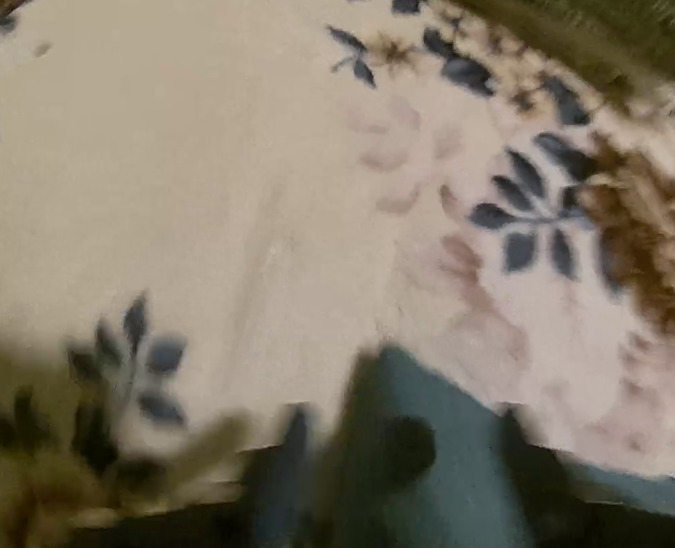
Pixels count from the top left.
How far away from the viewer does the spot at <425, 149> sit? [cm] roughly 19.8 cm
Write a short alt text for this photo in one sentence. A blurry close-up of cream fabric with a floral print, with dark gripper parts and a blue-green shape at the bottom edge.
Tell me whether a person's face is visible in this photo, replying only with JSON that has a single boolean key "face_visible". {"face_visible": false}
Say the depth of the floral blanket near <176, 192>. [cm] roughly 16.9 cm
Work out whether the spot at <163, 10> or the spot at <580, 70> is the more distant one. the spot at <580, 70>
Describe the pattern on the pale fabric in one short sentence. It has a floral print with dark blue-grey leaves, faded pink petals and brownish flowers.
